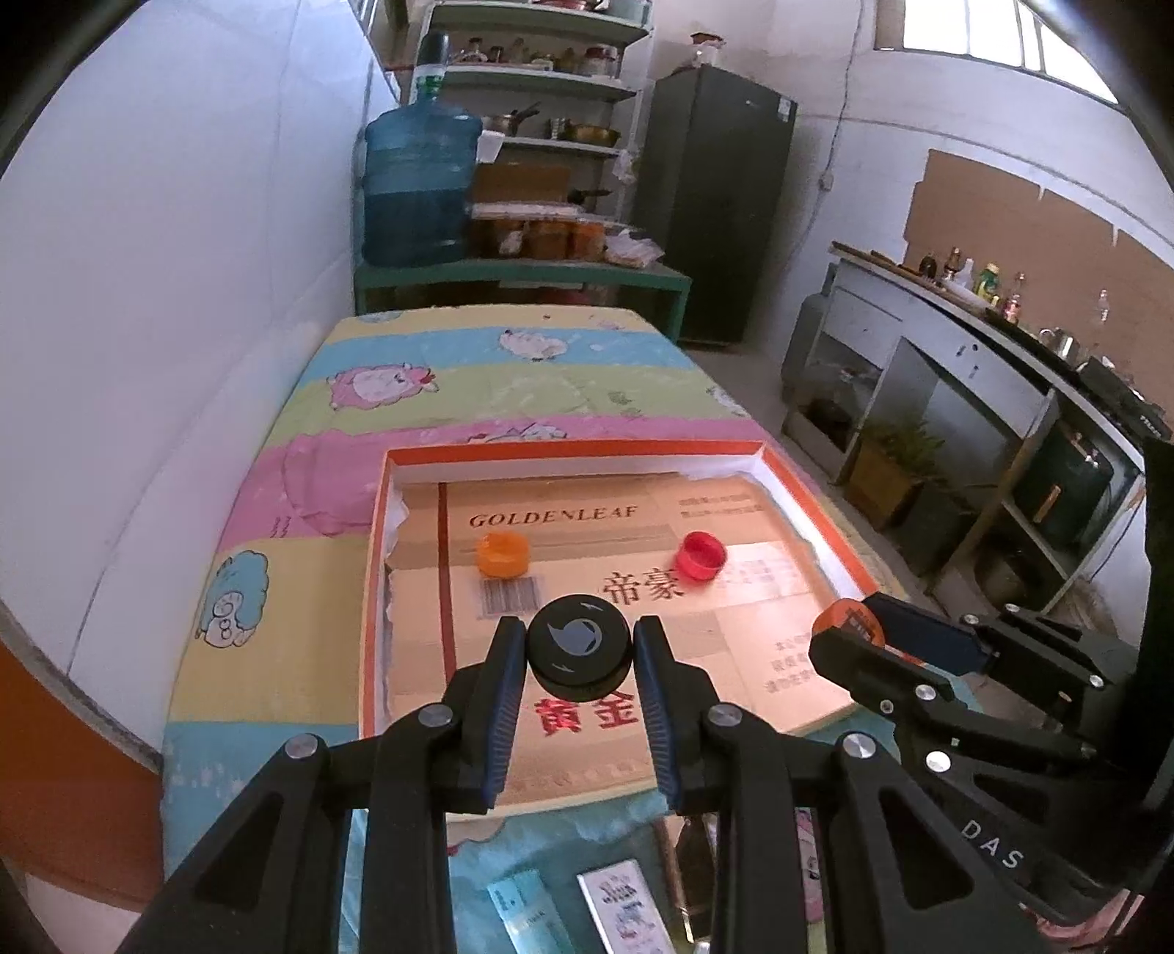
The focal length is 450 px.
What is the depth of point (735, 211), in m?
1.702
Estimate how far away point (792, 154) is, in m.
1.583
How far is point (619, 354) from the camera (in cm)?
54.6
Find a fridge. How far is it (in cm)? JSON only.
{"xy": [715, 153], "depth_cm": 146.7}
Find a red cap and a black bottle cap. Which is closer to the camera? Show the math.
Red cap: pixel (703, 555), depth ~ 27.5 cm
Black bottle cap: pixel (577, 641), depth ~ 11.8 cm
Compare the depths: 11.8 < 27.5
Answer: black bottle cap
